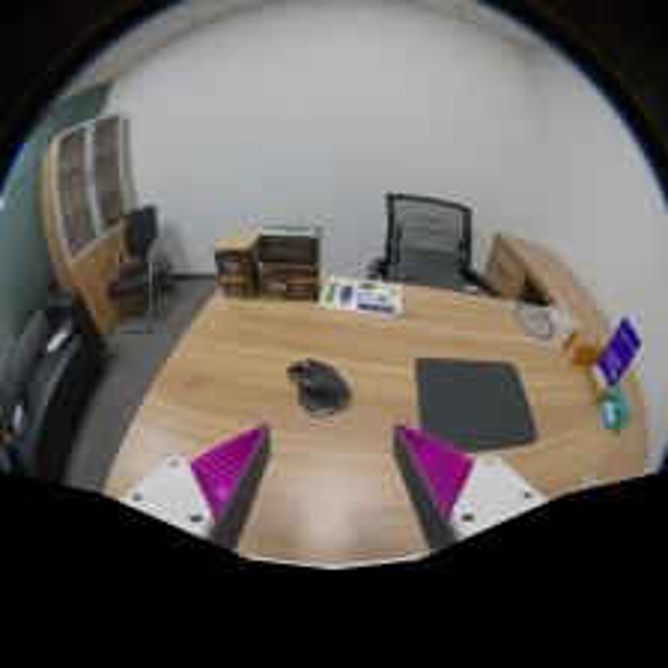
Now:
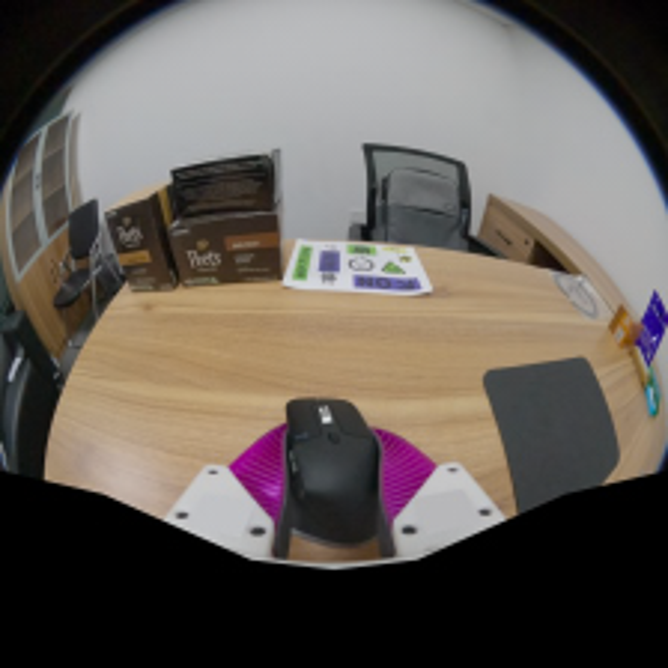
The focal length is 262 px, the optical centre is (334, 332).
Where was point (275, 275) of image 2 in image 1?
[315, 299]
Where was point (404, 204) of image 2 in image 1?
[412, 246]
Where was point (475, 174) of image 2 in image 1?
[490, 211]
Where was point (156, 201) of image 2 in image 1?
[250, 250]
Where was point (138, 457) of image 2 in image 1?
[237, 377]
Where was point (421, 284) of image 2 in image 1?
[397, 310]
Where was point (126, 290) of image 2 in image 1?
[219, 295]
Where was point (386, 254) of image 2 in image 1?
[381, 290]
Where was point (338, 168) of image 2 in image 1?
[371, 204]
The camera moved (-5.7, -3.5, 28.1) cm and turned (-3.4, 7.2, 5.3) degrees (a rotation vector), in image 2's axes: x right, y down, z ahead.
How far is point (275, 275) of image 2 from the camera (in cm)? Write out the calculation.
Same point in image 1: (315, 299)
Lens distortion: small
Without the rotation = (315, 299) rotated by (3.4, -7.2, -5.3) degrees = (277, 286)
Parallax in y = 286 - 275 = 11 px
Pixels from centre = 286 - 332 = -46 px
Depth = (focal length * move down - pixels from centre * move ahead) / parallax = (262 * (-3.5) - (-46) * 28.1) / 11 = (-917 - (-1292.6)) / 11 = 375.6 / 11 = 34.1 cm
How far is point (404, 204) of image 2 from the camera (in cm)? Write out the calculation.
Same point in image 1: (412, 246)
Lens distortion: too large to triangulate
Depth: about 71.5 cm
